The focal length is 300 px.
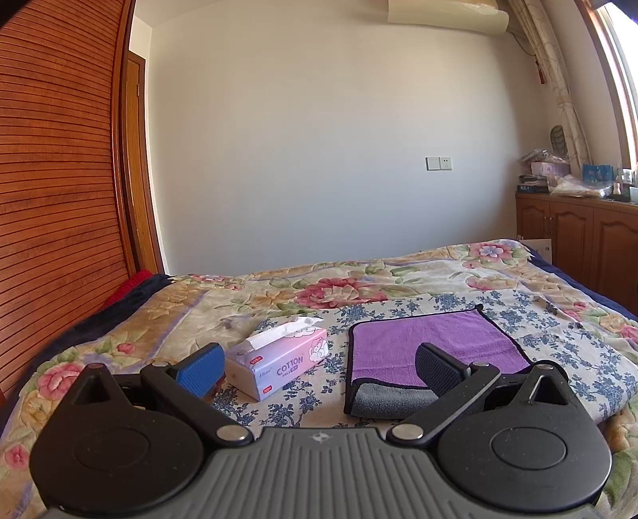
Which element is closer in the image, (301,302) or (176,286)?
(301,302)

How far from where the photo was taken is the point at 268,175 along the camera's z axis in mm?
1741

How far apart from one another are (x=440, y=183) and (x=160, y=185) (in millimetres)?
1864

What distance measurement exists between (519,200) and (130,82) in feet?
9.101

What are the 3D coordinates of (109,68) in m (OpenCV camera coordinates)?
(-0.764, -0.750, 0.654)

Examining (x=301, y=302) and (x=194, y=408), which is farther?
(x=301, y=302)

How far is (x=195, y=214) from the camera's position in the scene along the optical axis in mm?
1823

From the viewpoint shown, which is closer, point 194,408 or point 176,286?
point 194,408

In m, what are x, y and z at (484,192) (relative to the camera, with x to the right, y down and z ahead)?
(1.068, -0.554, 1.691)

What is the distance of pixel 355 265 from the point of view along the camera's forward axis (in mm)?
1078

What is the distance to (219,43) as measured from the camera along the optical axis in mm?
1479

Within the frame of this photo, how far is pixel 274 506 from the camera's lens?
3.9cm

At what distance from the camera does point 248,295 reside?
92.3 cm

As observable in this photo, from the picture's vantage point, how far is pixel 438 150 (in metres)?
1.645

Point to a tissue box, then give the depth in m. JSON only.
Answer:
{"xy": [279, 363], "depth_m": 0.404}

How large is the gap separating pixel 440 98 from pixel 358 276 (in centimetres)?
141.4

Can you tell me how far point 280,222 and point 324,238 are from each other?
0.965ft

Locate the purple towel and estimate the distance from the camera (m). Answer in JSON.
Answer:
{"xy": [432, 328], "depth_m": 0.533}

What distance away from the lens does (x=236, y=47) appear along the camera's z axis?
58.73 inches

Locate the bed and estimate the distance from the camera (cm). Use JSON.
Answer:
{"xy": [459, 260], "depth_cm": 99.9}
